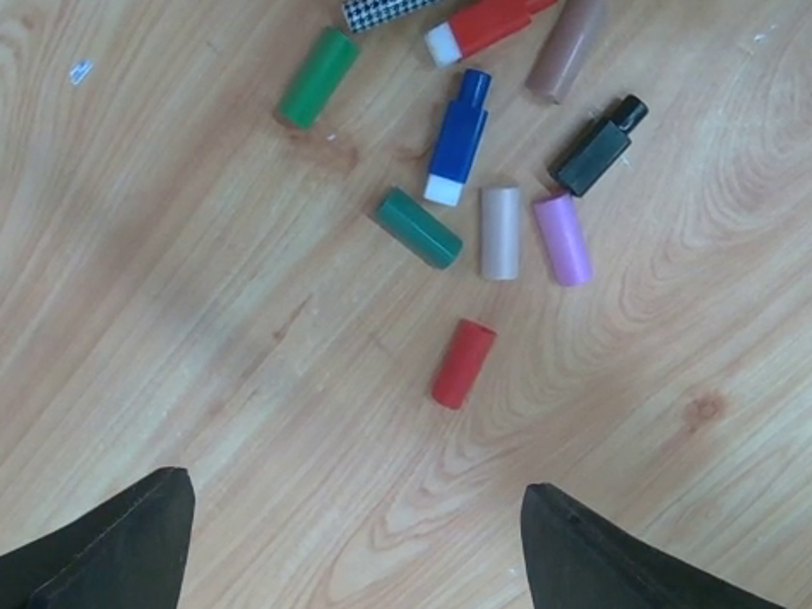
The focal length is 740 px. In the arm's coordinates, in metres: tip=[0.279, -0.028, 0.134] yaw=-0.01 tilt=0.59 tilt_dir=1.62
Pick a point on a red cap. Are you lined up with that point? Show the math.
Red cap: at (463, 362)
Spot straight below the gripper: (371, 354)
Offset right in the picture ≈ 0.032 m
Offset up in the picture ≈ 0.000 m
Picture right, in the arm's axes = (cos(yaw), sin(yaw)) = (cos(-0.01), sin(-0.01)) = (1.000, -0.010)
Picture up, in the arm's axes = (-sin(yaw), cos(yaw)) = (0.010, 1.000)
Move = offset right × picture right + offset up × picture up = 0.032 × (1.000, -0.010) + 0.000 × (0.010, 1.000) = (0.032, 0.000) m
Target = tip + move = (0.279, -0.028) + (0.032, 0.000) = (0.311, -0.028) m
Distance to move = √(0.032² + 0.000²) = 0.032 m
Lined up (within 0.02 m)? 0.032 ≥ 0.02, so no
